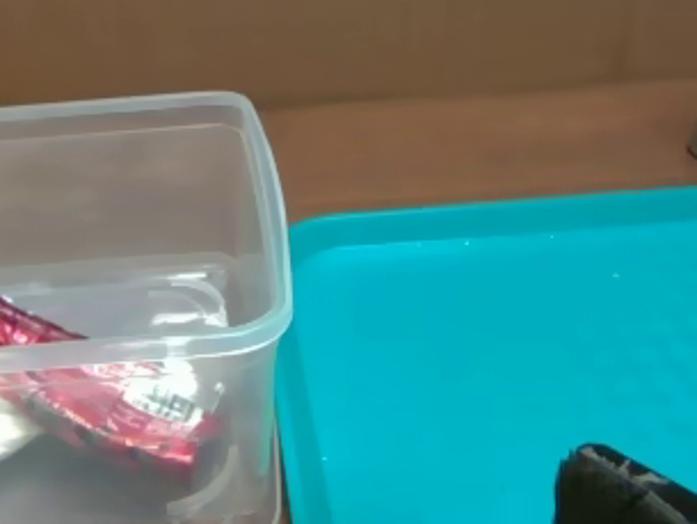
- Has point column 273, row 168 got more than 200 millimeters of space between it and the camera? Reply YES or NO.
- YES.
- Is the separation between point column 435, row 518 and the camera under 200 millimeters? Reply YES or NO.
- NO.
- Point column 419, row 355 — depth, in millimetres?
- About 364 millimeters.
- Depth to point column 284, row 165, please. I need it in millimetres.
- About 529 millimeters.
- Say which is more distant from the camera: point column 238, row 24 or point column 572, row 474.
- Point column 238, row 24.
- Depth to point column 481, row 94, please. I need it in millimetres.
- About 633 millimeters.
